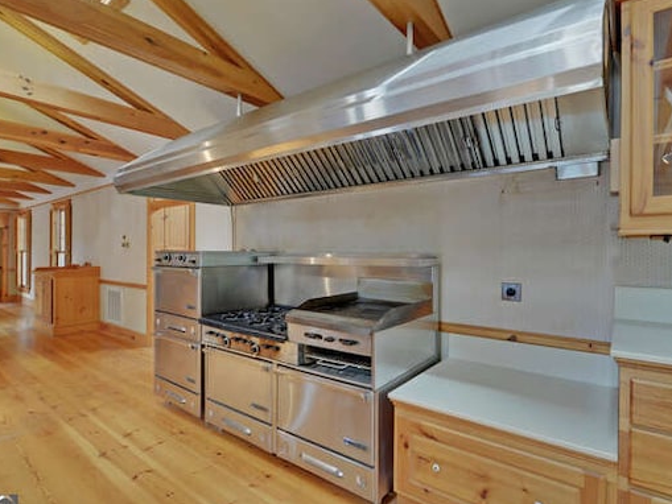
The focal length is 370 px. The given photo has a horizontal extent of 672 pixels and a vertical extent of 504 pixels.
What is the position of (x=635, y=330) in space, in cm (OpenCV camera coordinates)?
(123, 32, 144)

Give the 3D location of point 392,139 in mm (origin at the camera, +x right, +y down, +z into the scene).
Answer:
(326, -635, 2091)

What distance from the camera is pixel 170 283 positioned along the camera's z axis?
302 centimetres

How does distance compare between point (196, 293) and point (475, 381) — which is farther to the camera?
point (196, 293)

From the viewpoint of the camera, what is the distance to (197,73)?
2.39 meters

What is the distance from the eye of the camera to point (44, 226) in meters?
8.51

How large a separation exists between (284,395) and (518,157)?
5.97 feet

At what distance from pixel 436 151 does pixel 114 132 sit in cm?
412

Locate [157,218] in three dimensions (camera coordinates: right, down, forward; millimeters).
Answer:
(-2357, -447, 5200)

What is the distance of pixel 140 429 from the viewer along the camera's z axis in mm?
2746

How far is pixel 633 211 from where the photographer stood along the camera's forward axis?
126 centimetres

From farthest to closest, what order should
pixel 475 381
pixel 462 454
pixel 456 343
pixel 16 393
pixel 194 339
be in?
pixel 16 393, pixel 194 339, pixel 456 343, pixel 475 381, pixel 462 454

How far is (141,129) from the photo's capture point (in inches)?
141

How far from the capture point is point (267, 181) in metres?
3.10

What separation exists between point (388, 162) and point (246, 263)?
1437 mm

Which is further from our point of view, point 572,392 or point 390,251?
point 390,251

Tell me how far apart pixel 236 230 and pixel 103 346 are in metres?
2.94

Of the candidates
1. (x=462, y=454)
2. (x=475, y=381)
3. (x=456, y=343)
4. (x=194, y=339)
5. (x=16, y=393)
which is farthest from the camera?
(x=16, y=393)

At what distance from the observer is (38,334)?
593cm

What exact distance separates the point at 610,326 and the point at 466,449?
93cm

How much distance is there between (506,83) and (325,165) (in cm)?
153

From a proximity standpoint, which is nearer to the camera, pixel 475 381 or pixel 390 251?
pixel 475 381

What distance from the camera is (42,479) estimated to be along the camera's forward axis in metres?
2.18
